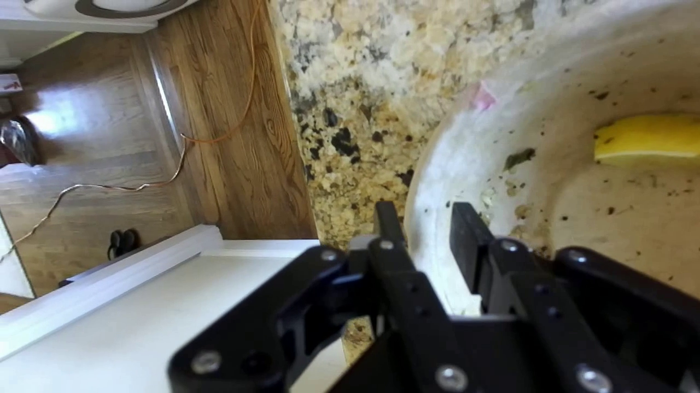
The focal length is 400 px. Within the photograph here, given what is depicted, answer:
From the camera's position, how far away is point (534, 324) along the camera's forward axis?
0.086 meters

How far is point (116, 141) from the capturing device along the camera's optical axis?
2074 millimetres

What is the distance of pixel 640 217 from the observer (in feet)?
0.626

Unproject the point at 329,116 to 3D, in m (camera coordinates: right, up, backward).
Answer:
(-0.016, 0.055, -0.270)

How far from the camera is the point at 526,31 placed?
0.655 ft

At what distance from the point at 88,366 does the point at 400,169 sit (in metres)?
1.107

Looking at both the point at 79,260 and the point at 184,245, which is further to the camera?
the point at 79,260

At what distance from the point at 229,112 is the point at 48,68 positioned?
1375mm

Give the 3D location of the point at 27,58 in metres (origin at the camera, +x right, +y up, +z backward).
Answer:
(-1.837, 0.788, -2.266)

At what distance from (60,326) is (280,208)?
0.800m

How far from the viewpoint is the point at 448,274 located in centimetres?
18.7

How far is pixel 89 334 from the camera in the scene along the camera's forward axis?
1167mm

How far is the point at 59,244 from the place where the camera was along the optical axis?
9.245ft

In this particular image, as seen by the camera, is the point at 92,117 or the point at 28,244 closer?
the point at 92,117

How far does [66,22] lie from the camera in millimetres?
1328

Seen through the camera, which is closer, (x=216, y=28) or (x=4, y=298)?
(x=216, y=28)

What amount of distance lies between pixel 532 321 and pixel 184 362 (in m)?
0.073
